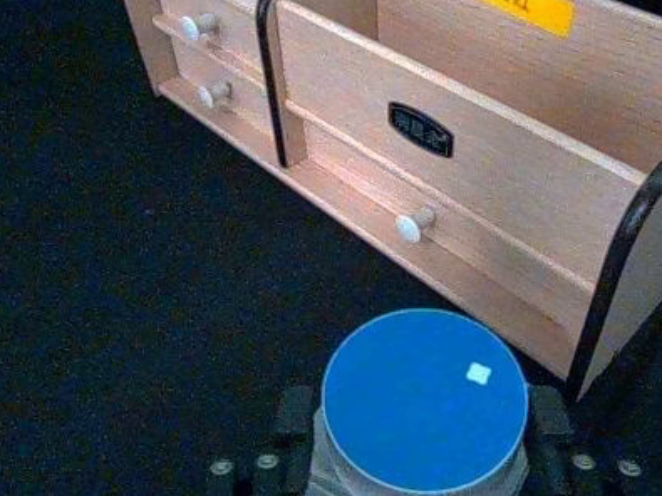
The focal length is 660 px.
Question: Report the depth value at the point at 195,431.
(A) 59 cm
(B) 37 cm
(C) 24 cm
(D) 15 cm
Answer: C

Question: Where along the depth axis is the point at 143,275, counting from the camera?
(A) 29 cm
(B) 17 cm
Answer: A

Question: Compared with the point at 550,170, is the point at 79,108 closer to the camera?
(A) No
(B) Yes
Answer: A

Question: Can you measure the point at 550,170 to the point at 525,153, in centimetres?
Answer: 1 cm

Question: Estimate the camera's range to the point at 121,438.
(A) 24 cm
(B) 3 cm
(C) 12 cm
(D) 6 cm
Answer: A

